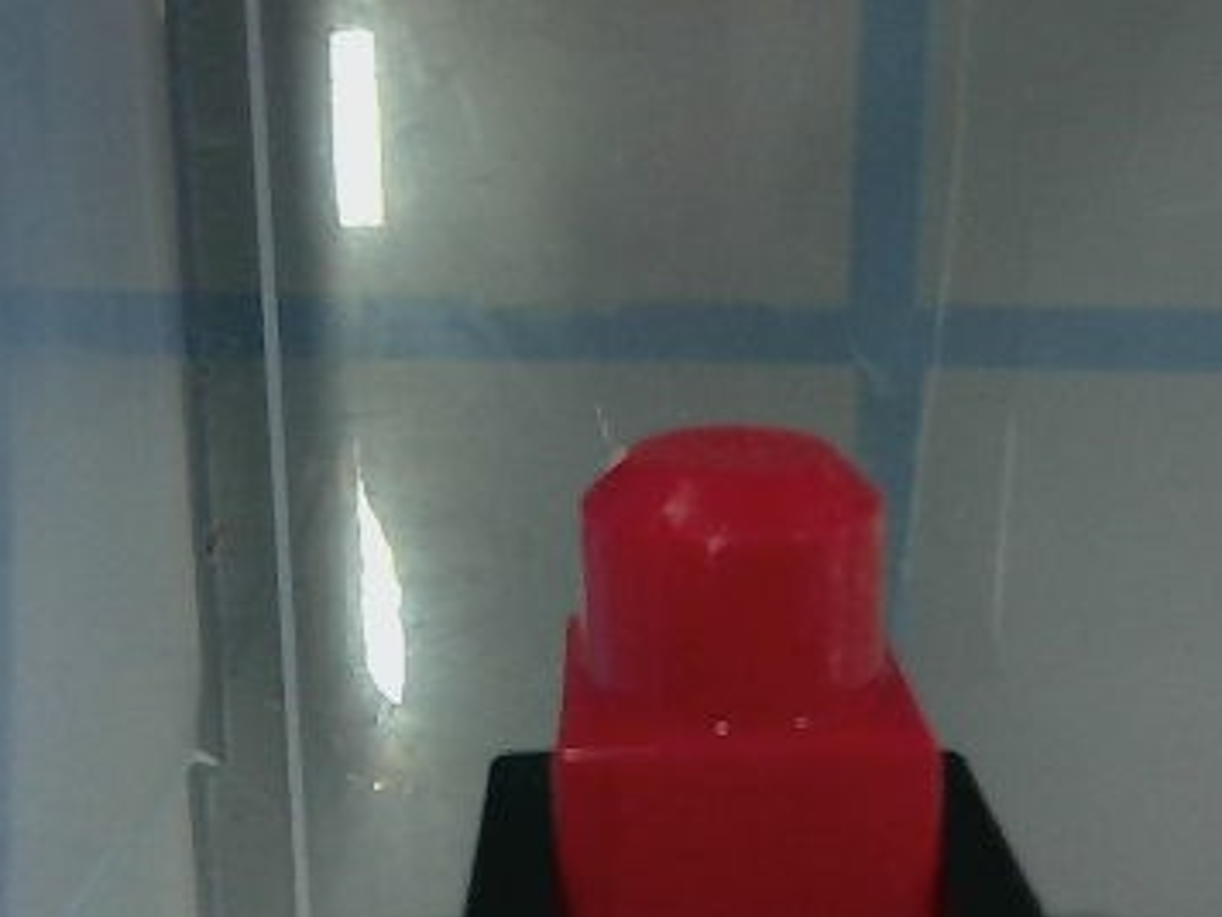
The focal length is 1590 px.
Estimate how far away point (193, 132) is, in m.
0.23
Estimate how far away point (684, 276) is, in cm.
23.7
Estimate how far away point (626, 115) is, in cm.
23.1
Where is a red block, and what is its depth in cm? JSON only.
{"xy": [750, 801], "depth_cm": 12.6}
